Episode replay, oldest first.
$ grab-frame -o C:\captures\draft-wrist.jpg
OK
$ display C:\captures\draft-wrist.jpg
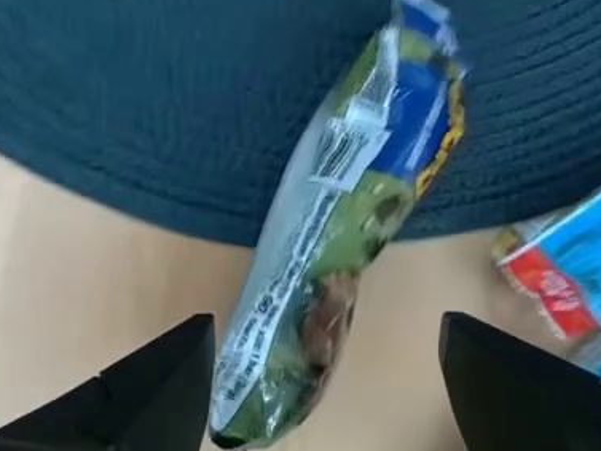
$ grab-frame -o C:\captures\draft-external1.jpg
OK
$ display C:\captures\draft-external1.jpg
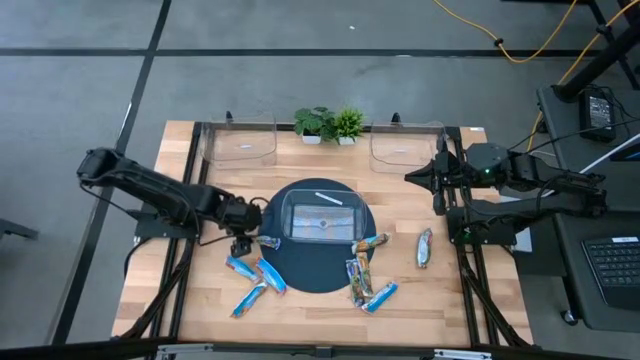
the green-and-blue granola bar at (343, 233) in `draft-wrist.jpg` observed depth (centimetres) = 12.4
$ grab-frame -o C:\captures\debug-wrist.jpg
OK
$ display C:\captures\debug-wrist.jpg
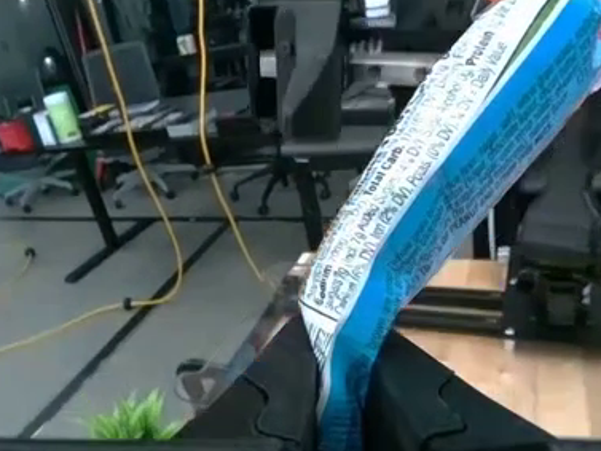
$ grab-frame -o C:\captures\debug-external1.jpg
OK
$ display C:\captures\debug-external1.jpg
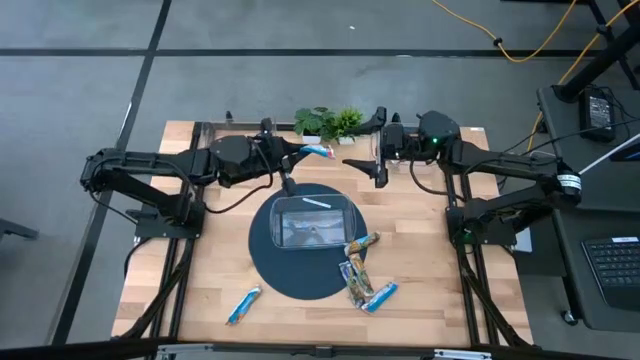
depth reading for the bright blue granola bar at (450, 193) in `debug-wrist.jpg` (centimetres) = 7.8
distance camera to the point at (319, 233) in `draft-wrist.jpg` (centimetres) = 12.3
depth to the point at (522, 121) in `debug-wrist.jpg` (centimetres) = 7.8
